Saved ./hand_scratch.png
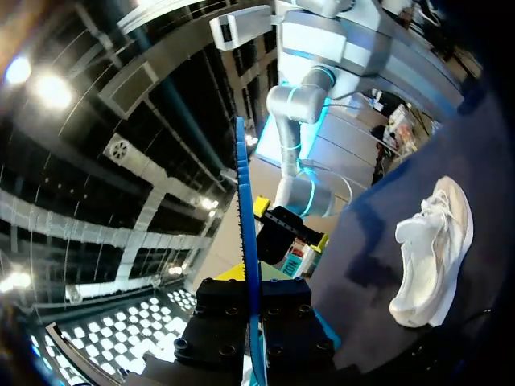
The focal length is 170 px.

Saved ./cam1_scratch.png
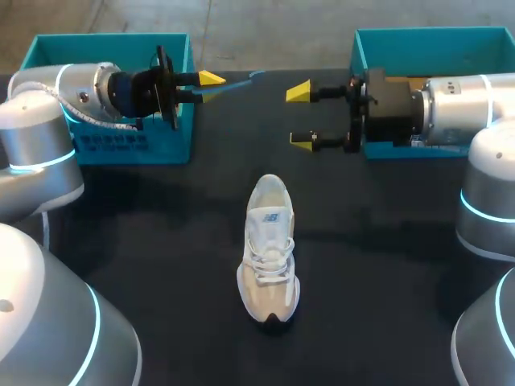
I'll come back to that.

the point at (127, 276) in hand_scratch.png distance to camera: 5.03m
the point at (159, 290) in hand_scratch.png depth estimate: 6.70m
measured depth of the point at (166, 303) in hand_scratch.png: 6.24m
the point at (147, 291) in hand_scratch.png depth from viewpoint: 6.23m
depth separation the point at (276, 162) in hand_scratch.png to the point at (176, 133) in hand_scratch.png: 2.62m
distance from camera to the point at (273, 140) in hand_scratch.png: 2.08m
